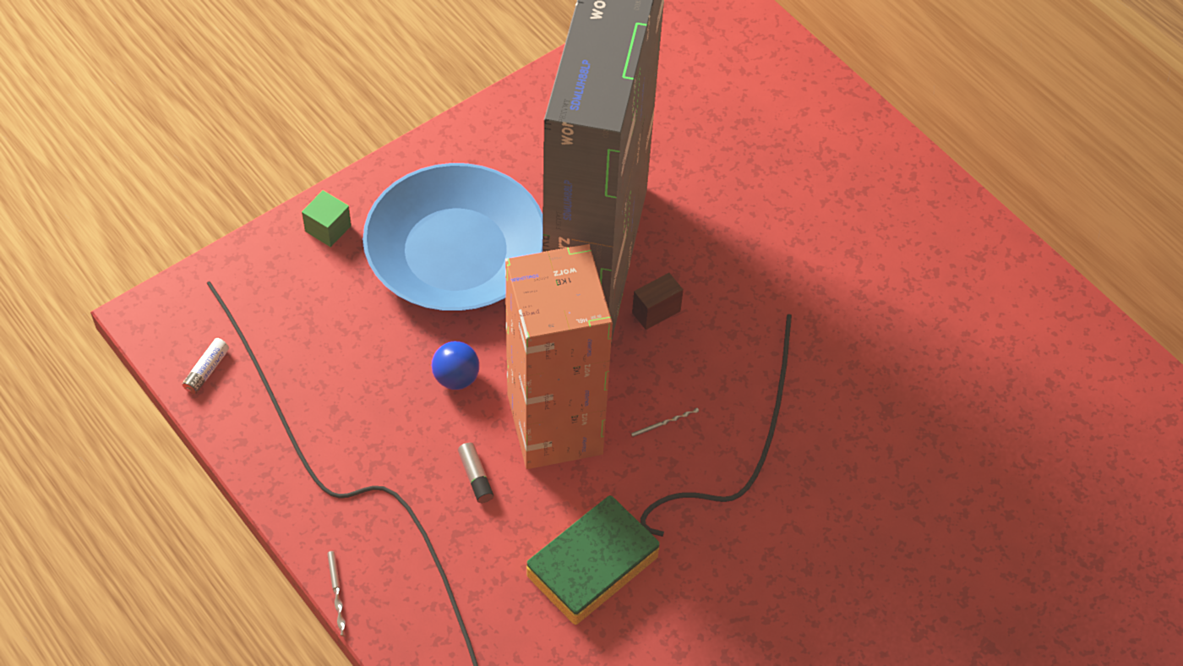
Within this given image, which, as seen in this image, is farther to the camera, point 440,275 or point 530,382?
point 440,275

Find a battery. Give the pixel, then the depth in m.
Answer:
(476, 472), 1.463 m

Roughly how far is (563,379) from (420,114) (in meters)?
1.260

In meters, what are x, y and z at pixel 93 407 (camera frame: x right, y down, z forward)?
(-0.626, 0.094, 2.293)

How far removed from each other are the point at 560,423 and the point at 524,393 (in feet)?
0.171

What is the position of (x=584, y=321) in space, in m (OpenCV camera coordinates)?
(-0.005, -0.008, 1.329)

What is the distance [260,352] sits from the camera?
5.041 ft

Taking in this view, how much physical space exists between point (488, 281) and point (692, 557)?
309 millimetres

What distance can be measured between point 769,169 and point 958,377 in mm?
266

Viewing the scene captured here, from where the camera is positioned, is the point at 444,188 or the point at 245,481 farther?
the point at 444,188

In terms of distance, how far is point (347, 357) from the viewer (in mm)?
1536

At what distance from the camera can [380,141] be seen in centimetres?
254.3

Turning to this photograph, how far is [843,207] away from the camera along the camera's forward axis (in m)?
1.640

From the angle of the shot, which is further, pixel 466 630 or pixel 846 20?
pixel 846 20

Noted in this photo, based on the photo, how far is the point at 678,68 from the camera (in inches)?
67.93

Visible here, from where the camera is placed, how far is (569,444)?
1464mm

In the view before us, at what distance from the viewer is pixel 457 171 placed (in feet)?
5.321

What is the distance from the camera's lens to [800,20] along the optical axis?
176.0 centimetres
